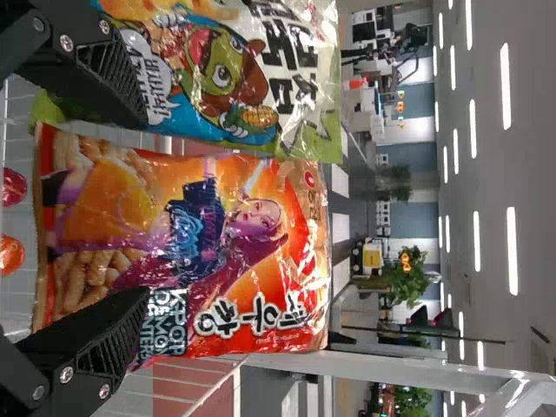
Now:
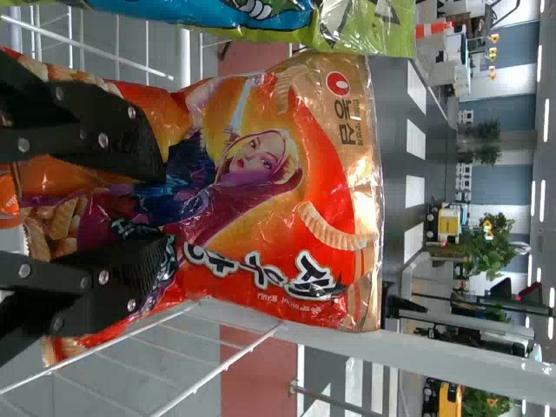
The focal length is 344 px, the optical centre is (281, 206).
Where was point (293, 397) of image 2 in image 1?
out of view
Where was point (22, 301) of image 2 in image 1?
on the gripper
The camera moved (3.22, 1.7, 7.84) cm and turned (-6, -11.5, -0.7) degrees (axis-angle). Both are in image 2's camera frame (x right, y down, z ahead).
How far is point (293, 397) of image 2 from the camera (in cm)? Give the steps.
In image 1: out of view, so can't triangulate
Estimated depth ≈ 248.4 cm
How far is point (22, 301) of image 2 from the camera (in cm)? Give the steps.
In image 1: it moves with the camera, so can't triangulate
Estimated depth ≈ 10.4 cm
